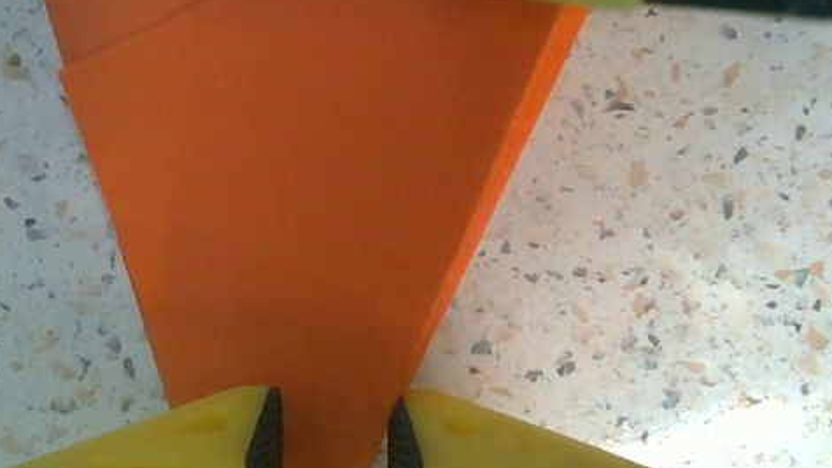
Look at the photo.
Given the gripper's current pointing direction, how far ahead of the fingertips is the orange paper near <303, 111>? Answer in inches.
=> 1.0
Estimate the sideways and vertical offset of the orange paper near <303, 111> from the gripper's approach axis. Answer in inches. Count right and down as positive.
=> (-0.2, -1.4)
